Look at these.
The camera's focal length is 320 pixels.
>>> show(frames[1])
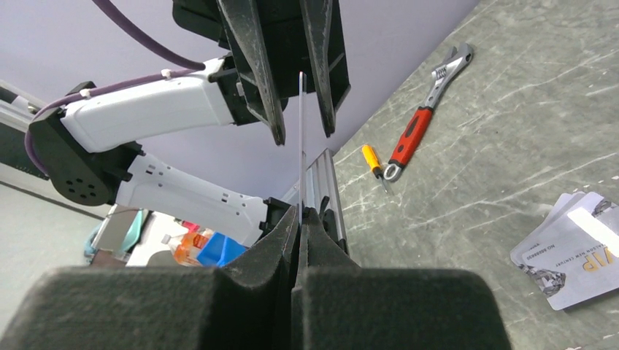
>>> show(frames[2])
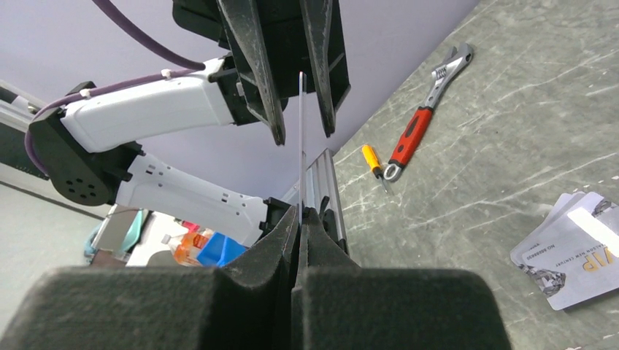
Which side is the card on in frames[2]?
right

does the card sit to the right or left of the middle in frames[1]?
right

